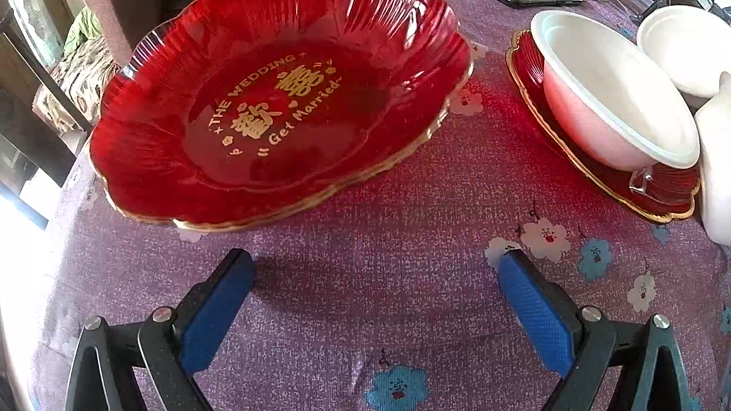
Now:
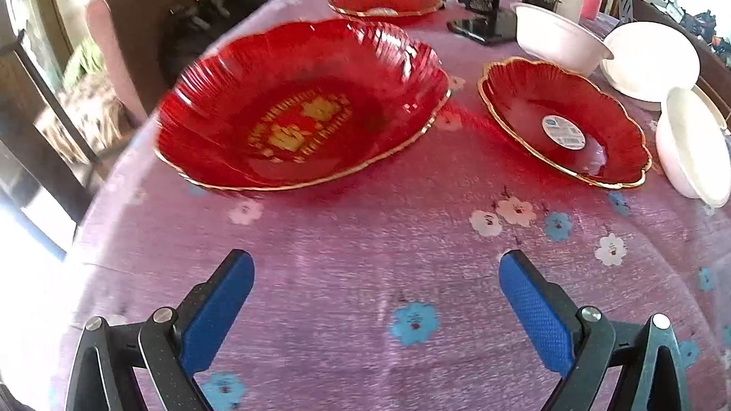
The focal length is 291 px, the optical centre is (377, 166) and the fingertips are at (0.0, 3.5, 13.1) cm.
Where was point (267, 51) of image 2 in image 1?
[241, 8]
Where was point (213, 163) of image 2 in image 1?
[157, 158]
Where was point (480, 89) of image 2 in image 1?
[508, 62]
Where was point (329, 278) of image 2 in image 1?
[291, 325]
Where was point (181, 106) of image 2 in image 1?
[126, 84]
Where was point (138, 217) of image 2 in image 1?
[89, 224]
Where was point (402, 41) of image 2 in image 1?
out of view
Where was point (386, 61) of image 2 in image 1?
[386, 19]
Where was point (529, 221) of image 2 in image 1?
[562, 253]
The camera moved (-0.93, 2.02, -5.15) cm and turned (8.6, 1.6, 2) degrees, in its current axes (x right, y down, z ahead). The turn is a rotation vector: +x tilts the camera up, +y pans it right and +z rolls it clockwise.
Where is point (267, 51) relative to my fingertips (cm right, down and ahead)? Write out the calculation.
In image 1: (241, 8)
Lens distortion: too large to triangulate
Estimated depth ~ 23.6 cm
Right of the camera ~ -9.9 cm
Down from the camera ~ -10.4 cm
From the fingertips = (right, down, depth) - fingertips = (-9.9, -10.4, 23.6) - (0.0, 3.5, 13.1) = (-9.9, -13.9, 10.5) cm
Between the fingers? no
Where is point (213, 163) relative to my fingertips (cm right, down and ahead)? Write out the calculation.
In image 1: (157, 158)
Lens distortion: too large to triangulate
Estimated depth ~ 15.9 cm
Right of the camera ~ -10.1 cm
Down from the camera ~ -0.2 cm
From the fingertips = (right, down, depth) - fingertips = (-10.1, -0.2, 15.9) - (0.0, 3.5, 13.1) = (-10.1, -3.7, 2.8) cm
Between the fingers? no
